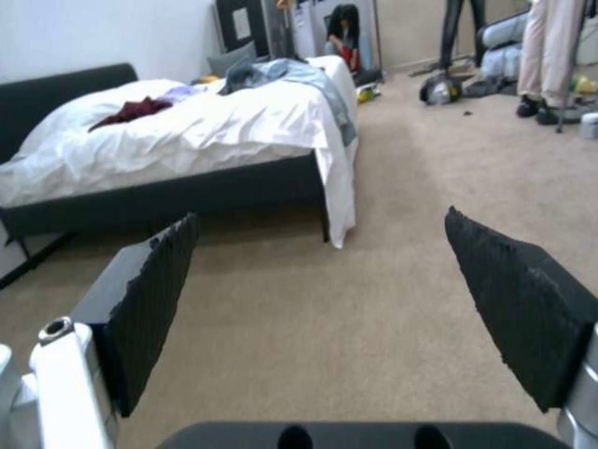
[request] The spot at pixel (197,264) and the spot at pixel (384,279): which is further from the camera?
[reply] The spot at pixel (197,264).
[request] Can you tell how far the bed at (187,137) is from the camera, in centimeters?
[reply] 143 centimeters.
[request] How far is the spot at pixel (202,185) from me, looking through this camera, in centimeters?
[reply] 151 centimeters.
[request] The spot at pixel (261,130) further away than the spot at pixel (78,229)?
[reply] Nope.
